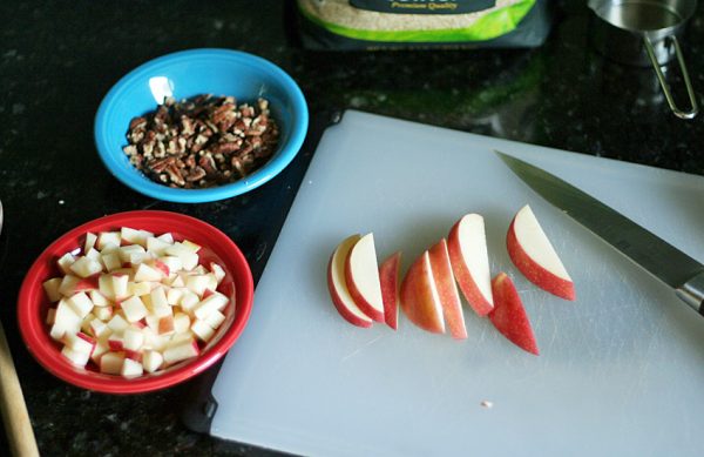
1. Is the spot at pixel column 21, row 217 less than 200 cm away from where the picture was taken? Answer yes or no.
yes
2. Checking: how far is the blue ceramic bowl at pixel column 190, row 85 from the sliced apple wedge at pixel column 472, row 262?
24.6 cm
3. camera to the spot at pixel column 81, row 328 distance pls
79.3 cm
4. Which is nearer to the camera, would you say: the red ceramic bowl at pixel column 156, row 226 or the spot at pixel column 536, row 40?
the red ceramic bowl at pixel column 156, row 226
